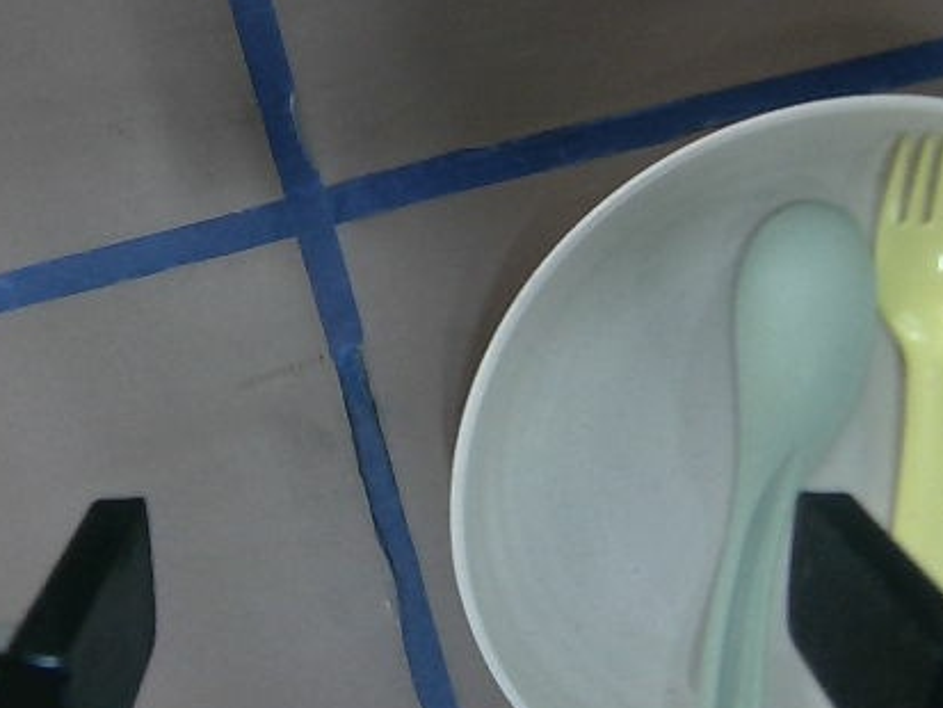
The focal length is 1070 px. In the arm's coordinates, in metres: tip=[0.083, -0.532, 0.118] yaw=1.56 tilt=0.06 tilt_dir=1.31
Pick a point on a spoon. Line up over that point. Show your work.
Spoon: at (802, 284)
Going straight down, the gripper lands at: (421, 315)
Error right in the image ≈ 0.098 m
Error up in the image ≈ 0.006 m
Image right, in the arm's axes = (cos(yaw), sin(yaw)) = (cos(1.56), sin(1.56)) = (0.011, 1.000)
Image up, in the arm's axes = (-sin(yaw), cos(yaw)) = (-1.000, 0.011)
Move = error right × image right + error up × image up = 0.098 × (0.011, 1.000) + 0.006 × (-1.000, 0.011) = (-0.005, 0.098) m
Target = tip + move = (0.083, -0.532) + (-0.005, 0.098) = (0.078, -0.434) m
Distance to move = √((-0.005)² + 0.098²) = 0.098 m
Already lined up (within 0.02 m)? 0.098 ≥ 0.02, so no
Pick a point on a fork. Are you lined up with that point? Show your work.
Fork: at (930, 211)
Going straight down, the gripper lands at: (421, 315)
Error right in the image ≈ 0.124 m
Error up in the image ≈ 0.026 m
Image right, in the arm's axes = (cos(yaw), sin(yaw)) = (cos(1.56), sin(1.56)) = (0.011, 1.000)
Image up, in the arm's axes = (-sin(yaw), cos(yaw)) = (-1.000, 0.011)
Move = error right × image right + error up × image up = 0.124 × (0.011, 1.000) + 0.026 × (-1.000, 0.011) = (-0.025, 0.124) m
Target = tip + move = (0.083, -0.532) + (-0.025, 0.124) = (0.058, -0.408) m
Distance to move = √((-0.025)² + 0.124²) = 0.126 m
Lined up (within 0.02 m)? 0.126 ≥ 0.02, so no
